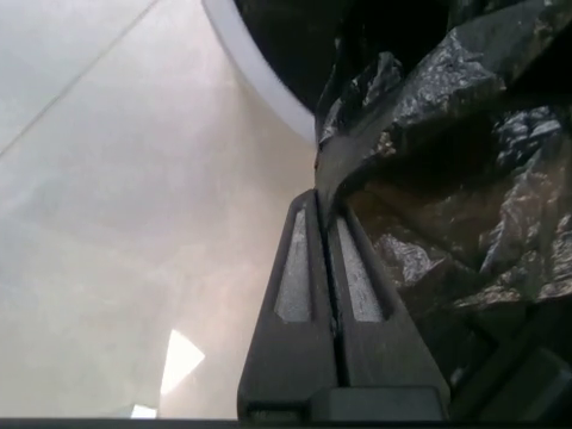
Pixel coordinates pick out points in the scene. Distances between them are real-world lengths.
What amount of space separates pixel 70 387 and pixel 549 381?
1.484ft

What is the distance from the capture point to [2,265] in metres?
0.39

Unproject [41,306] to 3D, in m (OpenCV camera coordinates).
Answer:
(-0.255, 0.096, 0.401)

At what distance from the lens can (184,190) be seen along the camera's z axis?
0.40m

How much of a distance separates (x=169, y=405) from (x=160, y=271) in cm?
16.5

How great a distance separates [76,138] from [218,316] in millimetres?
233

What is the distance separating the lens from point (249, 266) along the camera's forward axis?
0.42 metres

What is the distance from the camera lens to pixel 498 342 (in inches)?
12.15

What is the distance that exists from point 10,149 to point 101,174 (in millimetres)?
86

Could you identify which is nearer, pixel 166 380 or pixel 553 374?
pixel 553 374

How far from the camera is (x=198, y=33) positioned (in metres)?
0.37

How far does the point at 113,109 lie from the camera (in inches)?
14.76

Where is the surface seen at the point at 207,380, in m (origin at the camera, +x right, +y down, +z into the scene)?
(-0.090, 0.191, 0.446)

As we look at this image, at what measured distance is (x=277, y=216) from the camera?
41.8 cm

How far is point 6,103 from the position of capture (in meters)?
0.36

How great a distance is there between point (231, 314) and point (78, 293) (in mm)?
162

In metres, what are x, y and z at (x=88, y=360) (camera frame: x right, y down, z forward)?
(-0.215, 0.159, 0.420)

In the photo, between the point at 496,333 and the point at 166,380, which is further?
the point at 166,380

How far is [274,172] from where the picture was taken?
1.351 feet

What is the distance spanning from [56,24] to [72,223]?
0.19 m
